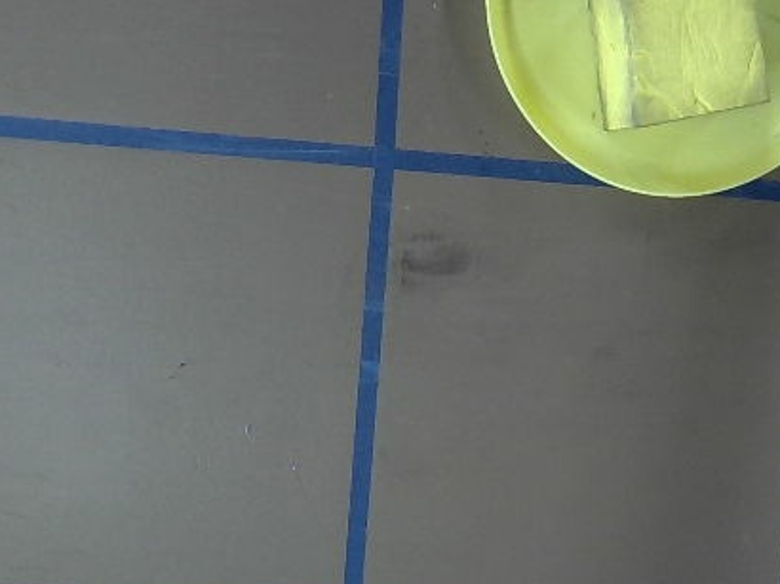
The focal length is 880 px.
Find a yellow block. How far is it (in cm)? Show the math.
Position in the image: (680, 42)
Opposite edges: (596, 52), (758, 32)
Size in pixels = sqrt((758 - 596)**2 + (52 - 32)**2) = 163 px
True size ~ 7.2 cm
Depth = focal length * true size / size in pixels = 880 * 7.2 / 163 = 38.9 cm
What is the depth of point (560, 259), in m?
0.440
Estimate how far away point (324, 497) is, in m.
0.454
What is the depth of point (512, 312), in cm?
44.3
